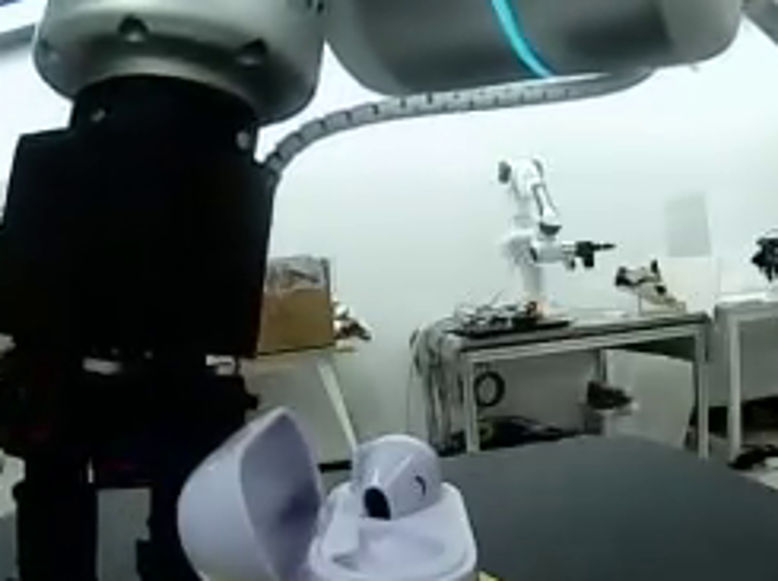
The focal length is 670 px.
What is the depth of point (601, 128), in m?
3.17
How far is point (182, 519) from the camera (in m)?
0.11
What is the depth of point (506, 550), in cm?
43.8
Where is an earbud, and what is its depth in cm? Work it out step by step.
Location: (398, 474)
Edge pixels: (354, 477), (439, 477)
Size in pixels = 439 - 354 = 85 px
Physical size ≈ 1.4 cm
Distance = focal length * physical size / size in pixels = 670 * 1.4 / 85 = 11.0 cm
